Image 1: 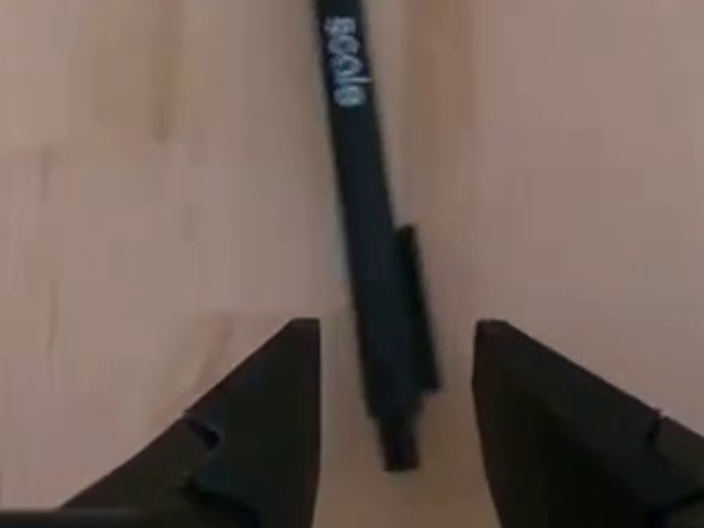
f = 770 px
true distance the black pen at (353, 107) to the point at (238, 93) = 2.5 centimeters.
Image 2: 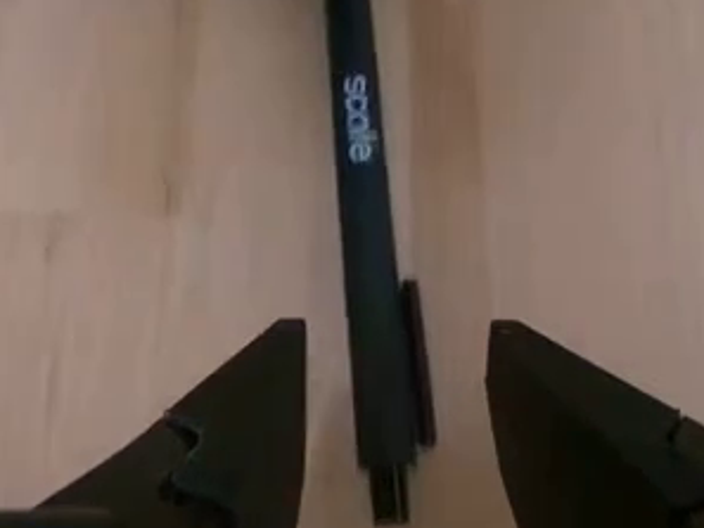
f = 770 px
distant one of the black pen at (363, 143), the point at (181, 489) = The black pen at (363, 143).
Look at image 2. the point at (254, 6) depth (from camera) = 16.6 centimeters.
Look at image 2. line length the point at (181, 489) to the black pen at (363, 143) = 9.8 centimeters.
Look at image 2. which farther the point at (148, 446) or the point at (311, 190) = The point at (311, 190).
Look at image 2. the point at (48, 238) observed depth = 15.2 centimeters.
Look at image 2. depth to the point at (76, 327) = 14.6 centimeters.
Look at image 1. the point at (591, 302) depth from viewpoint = 13.6 centimeters.
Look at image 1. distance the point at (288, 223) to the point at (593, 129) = 5.9 centimeters.
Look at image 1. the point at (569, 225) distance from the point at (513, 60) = 3.4 centimeters.
